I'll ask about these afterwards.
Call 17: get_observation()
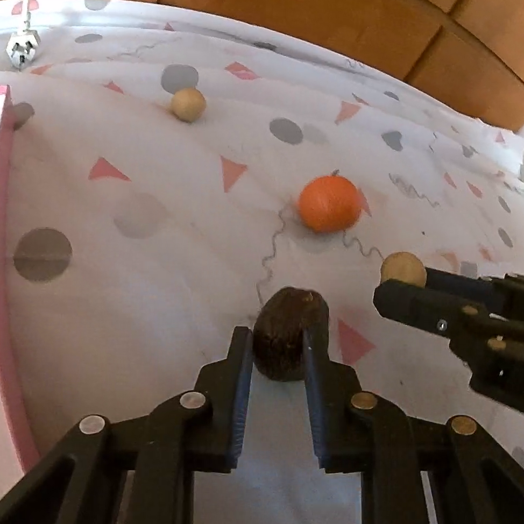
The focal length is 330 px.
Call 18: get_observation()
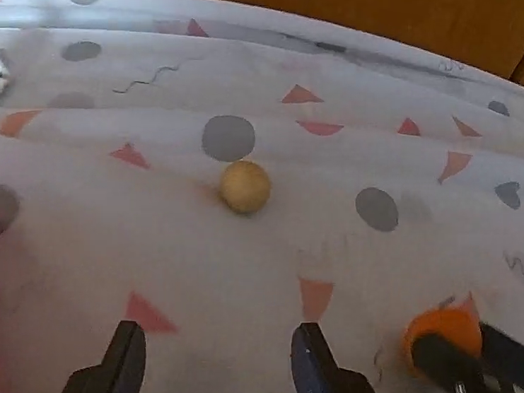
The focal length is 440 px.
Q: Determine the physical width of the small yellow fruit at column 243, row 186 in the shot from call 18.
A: 2.8 centimetres
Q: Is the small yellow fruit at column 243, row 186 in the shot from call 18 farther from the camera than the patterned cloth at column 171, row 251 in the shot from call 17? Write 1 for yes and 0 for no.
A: 1
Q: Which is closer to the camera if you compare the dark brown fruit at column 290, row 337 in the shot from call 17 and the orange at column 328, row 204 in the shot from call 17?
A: the dark brown fruit
